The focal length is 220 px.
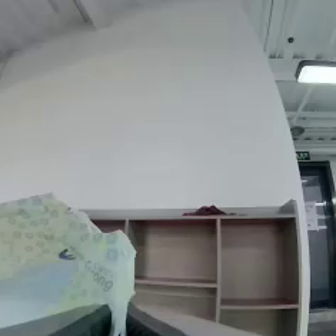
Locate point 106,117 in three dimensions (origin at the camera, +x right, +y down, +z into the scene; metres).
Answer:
(-0.320, -0.275, 1.120)

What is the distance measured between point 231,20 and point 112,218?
141.0cm

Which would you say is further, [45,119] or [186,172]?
[45,119]

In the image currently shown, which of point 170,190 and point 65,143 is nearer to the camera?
point 170,190

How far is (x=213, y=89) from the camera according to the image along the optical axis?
1.100 meters

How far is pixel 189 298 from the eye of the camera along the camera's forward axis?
28.46 inches

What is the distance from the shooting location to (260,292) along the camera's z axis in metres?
0.725

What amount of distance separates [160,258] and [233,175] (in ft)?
1.479

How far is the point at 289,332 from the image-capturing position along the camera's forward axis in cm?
57.8

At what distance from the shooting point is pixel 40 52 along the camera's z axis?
5.082ft

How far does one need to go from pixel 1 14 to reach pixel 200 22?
5.227ft

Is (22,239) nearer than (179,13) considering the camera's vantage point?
Yes

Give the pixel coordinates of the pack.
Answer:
(19, 259)

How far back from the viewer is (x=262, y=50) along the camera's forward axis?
3.851 ft

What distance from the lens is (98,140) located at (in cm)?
107.0

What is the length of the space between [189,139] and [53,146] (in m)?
0.740

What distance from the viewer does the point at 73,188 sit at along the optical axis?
3.222ft

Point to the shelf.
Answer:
(221,265)

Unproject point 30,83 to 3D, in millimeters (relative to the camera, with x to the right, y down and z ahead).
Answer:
(-1002, -679, 1389)
